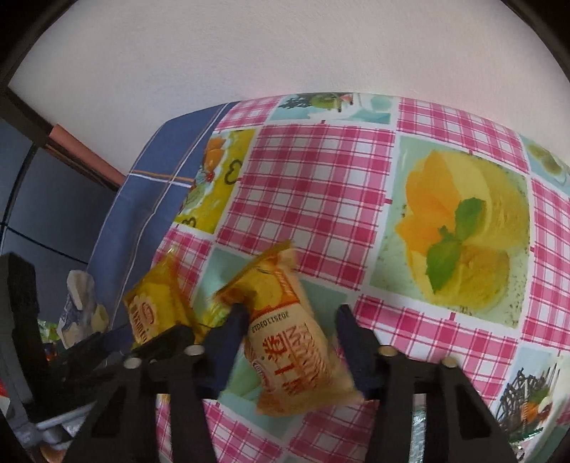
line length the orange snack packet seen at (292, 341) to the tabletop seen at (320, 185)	0.109 meters.
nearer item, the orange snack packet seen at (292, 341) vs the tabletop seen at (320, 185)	The orange snack packet.
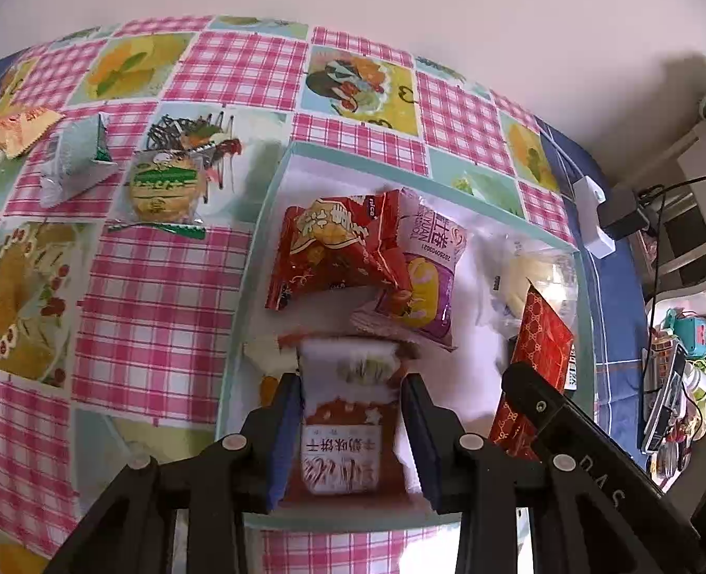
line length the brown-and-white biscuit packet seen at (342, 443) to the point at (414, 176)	0.188 meters.
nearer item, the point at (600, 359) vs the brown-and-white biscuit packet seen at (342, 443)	The brown-and-white biscuit packet seen at (342, 443).
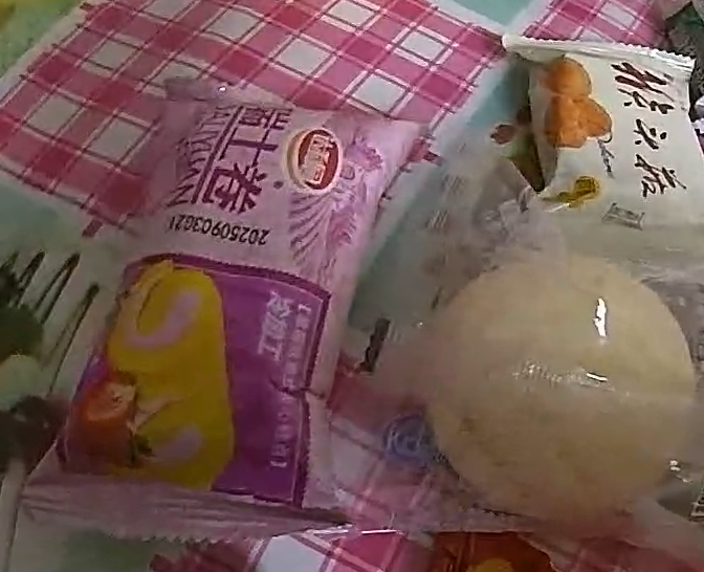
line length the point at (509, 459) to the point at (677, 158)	0.108 meters.
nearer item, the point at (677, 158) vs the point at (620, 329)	The point at (620, 329).
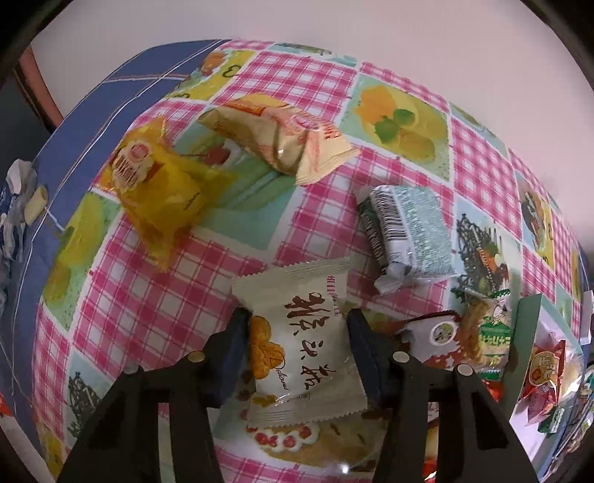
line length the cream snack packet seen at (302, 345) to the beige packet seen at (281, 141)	0.117 meters.
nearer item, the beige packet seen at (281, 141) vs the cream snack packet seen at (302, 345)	The cream snack packet.
